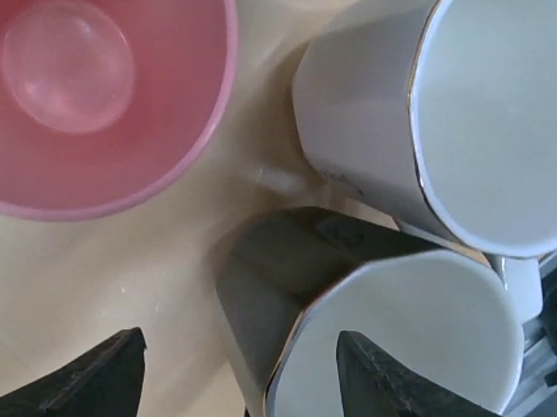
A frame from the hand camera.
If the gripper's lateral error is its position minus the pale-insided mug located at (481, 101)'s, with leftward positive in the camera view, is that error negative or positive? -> Positive.
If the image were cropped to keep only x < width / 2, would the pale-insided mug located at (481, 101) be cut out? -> Yes.
